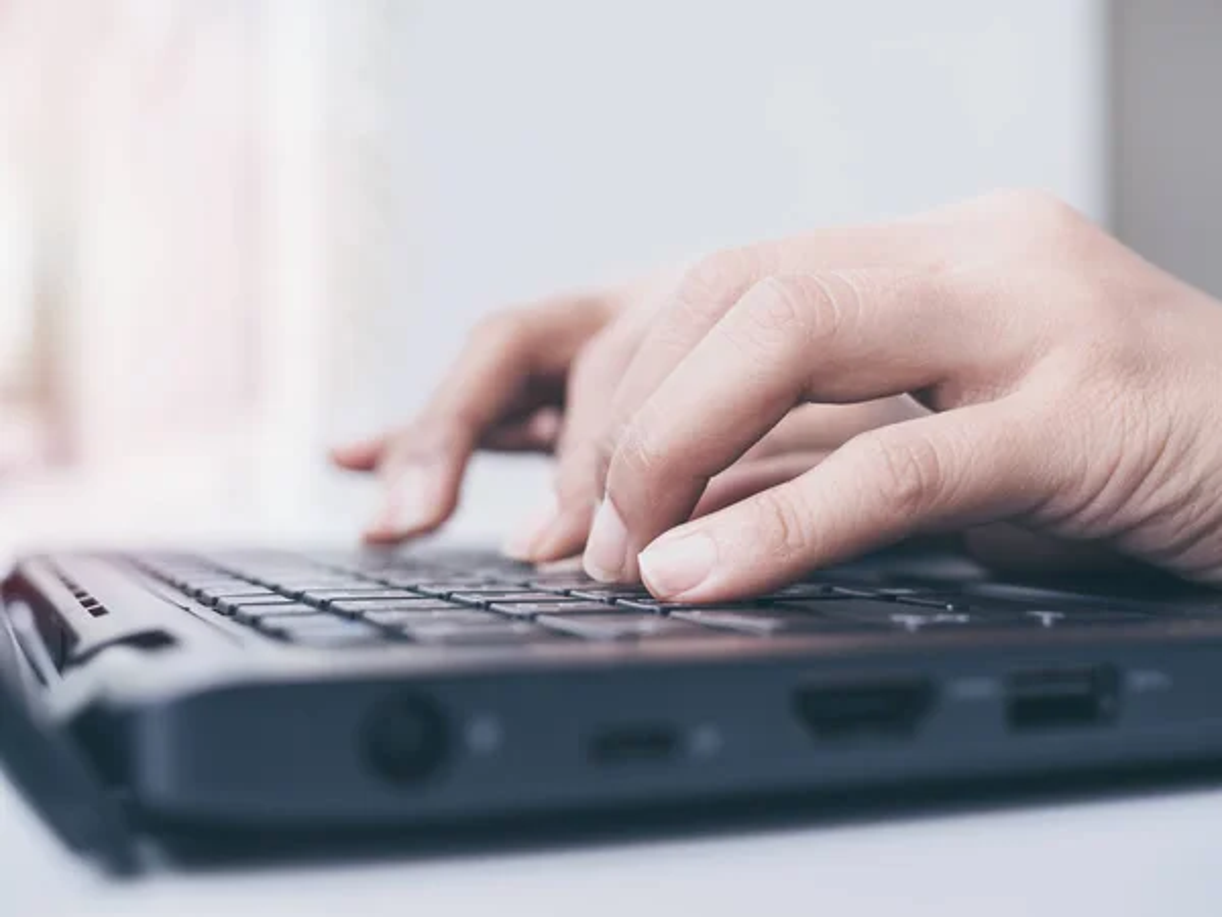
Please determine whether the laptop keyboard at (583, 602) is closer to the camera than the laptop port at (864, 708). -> No
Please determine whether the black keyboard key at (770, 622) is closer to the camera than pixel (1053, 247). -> Yes
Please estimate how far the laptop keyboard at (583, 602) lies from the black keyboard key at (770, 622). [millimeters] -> 35 mm
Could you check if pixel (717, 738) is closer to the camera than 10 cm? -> No
